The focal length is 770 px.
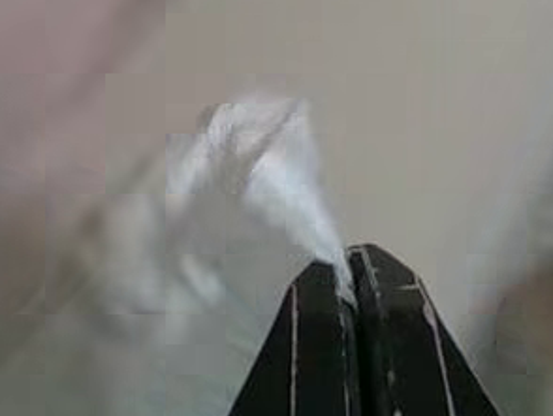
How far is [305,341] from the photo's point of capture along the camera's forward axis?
0.09m

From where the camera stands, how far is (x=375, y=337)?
0.09 meters

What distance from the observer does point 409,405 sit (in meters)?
0.08

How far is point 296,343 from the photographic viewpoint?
0.279 feet

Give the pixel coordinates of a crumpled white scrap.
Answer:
(247, 155)

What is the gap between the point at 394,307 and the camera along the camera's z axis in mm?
89
